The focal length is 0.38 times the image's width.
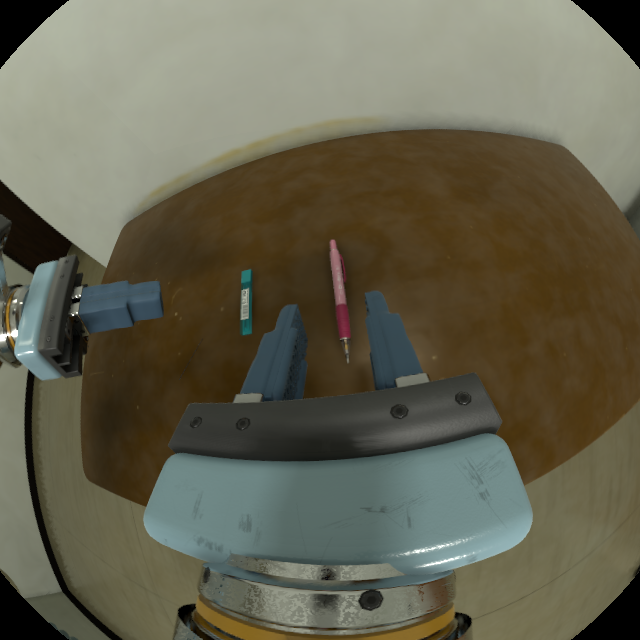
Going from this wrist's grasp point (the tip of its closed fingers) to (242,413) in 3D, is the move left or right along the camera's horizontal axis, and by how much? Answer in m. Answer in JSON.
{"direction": "left", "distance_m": 0.032}

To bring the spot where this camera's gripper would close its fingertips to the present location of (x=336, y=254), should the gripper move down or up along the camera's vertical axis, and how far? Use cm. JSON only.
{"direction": "up", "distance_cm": 7.2}

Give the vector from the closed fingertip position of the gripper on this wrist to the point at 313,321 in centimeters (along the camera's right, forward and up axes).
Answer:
(-1.6, 10.1, -0.3)

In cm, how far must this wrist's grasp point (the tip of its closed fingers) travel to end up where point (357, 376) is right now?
9.4

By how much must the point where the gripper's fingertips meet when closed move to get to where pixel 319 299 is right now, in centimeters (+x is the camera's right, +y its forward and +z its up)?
(-1.0, 10.9, 2.0)

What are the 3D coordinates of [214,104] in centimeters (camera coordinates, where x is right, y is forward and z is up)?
(-18.8, 28.7, 38.3)

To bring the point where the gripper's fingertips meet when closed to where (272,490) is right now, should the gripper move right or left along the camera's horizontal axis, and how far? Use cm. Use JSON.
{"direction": "left", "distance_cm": 2.0}

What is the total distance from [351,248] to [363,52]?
0.367m

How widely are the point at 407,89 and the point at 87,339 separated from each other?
60.9cm

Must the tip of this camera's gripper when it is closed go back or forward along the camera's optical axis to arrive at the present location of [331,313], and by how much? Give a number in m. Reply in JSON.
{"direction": "forward", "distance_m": 0.100}

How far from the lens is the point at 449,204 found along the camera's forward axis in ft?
0.914

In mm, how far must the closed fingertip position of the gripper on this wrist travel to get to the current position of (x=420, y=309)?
125

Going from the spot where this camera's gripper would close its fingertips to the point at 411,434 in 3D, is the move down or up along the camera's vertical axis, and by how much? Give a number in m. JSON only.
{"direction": "down", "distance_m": 0.028}

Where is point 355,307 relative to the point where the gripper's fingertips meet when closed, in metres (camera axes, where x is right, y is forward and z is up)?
(0.027, 0.097, 0.011)

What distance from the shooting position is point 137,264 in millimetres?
370

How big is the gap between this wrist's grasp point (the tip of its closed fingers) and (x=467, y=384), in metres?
0.102

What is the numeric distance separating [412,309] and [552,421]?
0.678 feet

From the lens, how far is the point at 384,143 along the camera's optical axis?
35.6 centimetres

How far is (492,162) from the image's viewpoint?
0.985 feet

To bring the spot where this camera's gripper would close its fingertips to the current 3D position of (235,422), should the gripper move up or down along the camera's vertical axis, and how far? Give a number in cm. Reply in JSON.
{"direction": "down", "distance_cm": 3.2}
